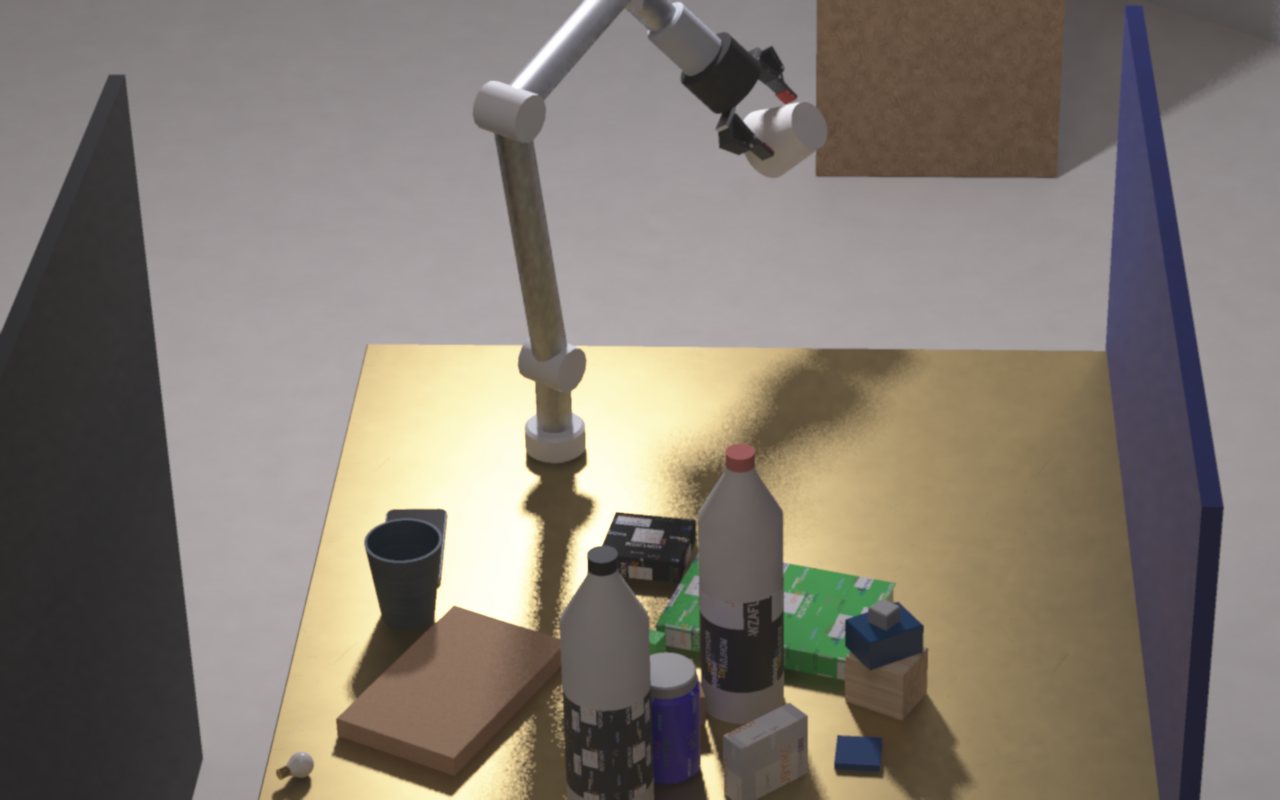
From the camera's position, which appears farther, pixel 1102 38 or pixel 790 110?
pixel 1102 38

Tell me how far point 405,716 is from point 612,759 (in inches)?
11.30

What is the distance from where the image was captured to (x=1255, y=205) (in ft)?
19.272

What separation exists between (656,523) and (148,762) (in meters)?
0.819

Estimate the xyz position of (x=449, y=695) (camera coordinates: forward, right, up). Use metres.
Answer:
(3.583, -0.200, -0.311)

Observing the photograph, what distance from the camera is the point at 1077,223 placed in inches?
229.70

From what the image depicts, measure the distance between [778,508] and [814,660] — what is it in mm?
232

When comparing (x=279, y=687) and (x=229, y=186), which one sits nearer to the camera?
(x=279, y=687)

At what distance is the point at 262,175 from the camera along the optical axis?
6051 mm

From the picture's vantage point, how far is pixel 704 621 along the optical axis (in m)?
3.528

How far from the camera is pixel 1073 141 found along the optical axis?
19.983ft

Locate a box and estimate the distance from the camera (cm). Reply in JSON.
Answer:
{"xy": [651, 545], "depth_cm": 380.4}

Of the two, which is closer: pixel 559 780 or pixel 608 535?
pixel 559 780

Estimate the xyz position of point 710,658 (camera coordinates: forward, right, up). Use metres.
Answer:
(3.543, 0.073, -0.269)

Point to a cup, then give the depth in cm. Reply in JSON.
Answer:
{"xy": [405, 570], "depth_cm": 367.1}

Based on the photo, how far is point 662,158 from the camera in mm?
6071

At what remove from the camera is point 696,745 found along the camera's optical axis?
3.473 m

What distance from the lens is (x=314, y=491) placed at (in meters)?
5.178

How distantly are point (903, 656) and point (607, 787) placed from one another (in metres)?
0.370
